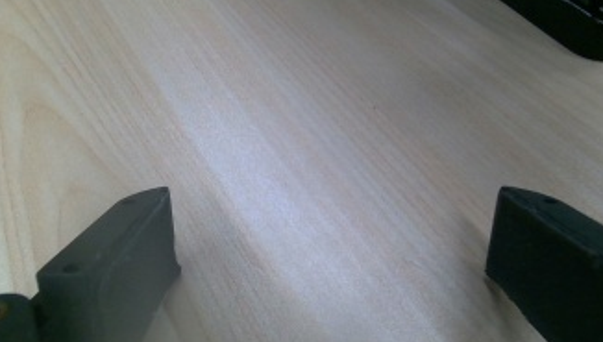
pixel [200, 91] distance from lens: 132 millimetres
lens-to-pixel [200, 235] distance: 106 millimetres
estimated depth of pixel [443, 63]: 137 millimetres
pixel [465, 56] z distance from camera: 139 millimetres
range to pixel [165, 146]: 121 millimetres
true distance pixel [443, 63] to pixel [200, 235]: 97 millimetres
